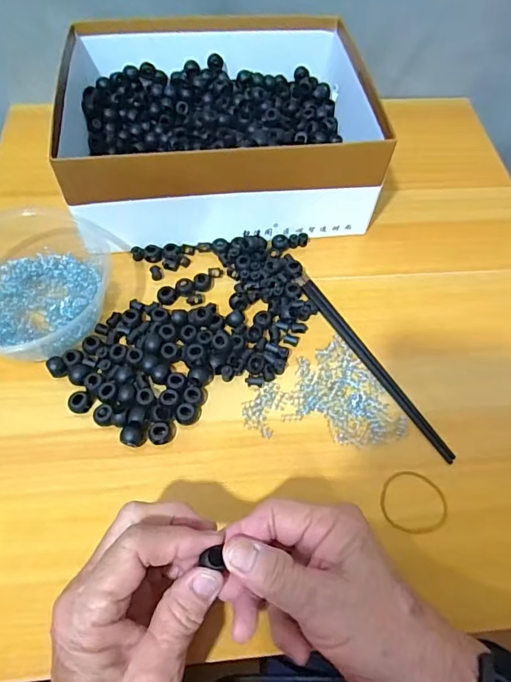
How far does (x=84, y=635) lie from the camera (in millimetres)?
221

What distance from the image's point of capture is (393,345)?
1.346ft

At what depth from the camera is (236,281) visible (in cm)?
43.6

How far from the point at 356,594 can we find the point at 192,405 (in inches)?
7.26

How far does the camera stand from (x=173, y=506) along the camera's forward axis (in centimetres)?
28.0

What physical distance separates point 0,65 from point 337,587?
0.63m

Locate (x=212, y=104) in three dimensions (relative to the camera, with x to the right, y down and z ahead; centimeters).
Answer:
(-4.7, -26.2, 50.2)

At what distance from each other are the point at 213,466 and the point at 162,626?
4.90 inches

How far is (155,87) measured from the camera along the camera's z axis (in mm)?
509

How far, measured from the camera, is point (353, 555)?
0.793 feet

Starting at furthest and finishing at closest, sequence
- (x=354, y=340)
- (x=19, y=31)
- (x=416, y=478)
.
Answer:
(x=19, y=31)
(x=354, y=340)
(x=416, y=478)

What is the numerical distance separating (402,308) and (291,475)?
0.641 ft

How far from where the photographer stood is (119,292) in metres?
0.43

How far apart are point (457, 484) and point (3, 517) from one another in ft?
1.11

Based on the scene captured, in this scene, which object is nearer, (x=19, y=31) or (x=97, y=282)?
(x=97, y=282)

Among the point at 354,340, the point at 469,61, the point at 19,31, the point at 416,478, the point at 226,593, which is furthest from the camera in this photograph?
the point at 469,61

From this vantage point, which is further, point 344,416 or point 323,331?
point 323,331

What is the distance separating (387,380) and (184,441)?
0.18 metres

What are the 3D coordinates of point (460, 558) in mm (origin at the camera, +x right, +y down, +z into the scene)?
(146, 155, 324)

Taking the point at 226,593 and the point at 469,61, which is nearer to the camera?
the point at 226,593

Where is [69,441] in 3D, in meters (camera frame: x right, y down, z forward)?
(-0.145, 0.078, 0.353)

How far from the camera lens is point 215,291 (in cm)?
43.0

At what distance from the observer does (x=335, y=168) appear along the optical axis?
40.0 centimetres
